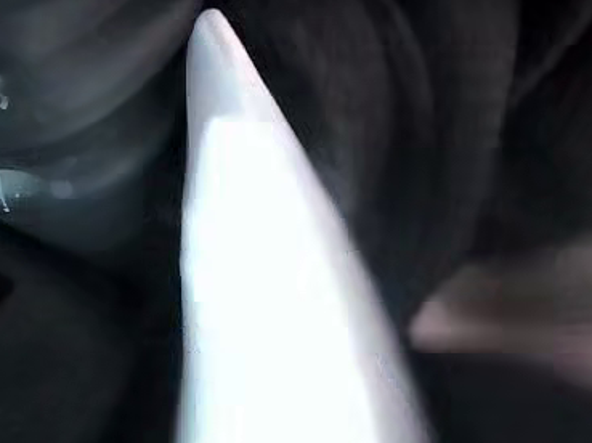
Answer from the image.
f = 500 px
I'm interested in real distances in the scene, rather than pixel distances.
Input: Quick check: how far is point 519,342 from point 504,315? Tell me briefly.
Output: Around 5 millimetres.
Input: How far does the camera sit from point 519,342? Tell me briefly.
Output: Its depth is about 75 millimetres.
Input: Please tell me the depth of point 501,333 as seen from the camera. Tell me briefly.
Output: Point 501,333 sits about 76 millimetres away.
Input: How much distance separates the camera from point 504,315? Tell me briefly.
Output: It's roughly 78 millimetres from the lens.
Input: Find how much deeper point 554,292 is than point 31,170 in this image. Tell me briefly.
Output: I'd say 28 millimetres.
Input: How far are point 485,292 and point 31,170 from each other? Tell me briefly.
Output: That's roughly 65 millimetres.
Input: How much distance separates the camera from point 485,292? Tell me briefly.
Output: The camera is 80 millimetres from point 485,292.
